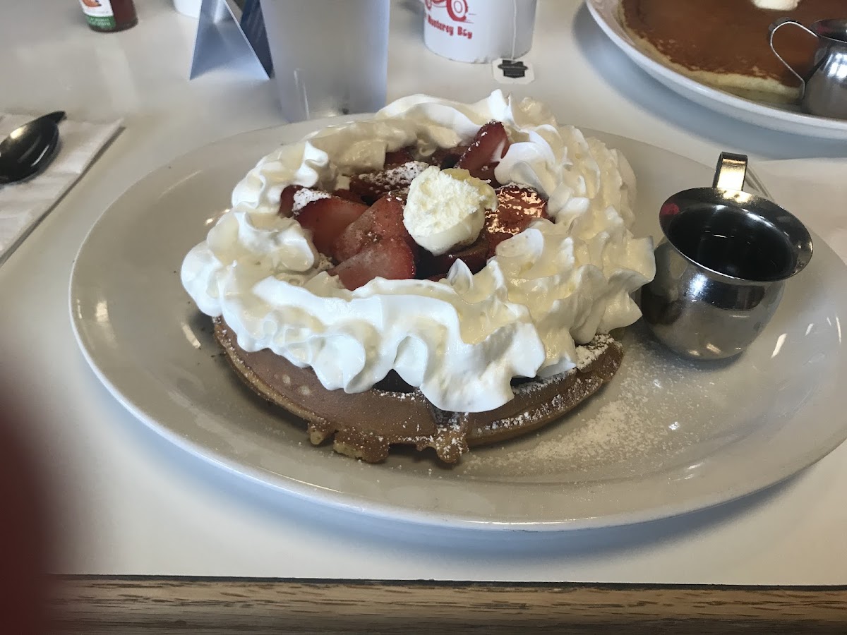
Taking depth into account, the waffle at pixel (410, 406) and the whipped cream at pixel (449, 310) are 4.4 centimeters apart.
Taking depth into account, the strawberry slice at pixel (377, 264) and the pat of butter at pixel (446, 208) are 3.6 centimeters apart.
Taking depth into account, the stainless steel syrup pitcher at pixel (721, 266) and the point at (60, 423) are 30.0 centimeters apart.
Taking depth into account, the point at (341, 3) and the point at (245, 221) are 19.2 centimeters apart.
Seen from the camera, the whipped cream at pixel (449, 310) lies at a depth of 34.9 centimeters.
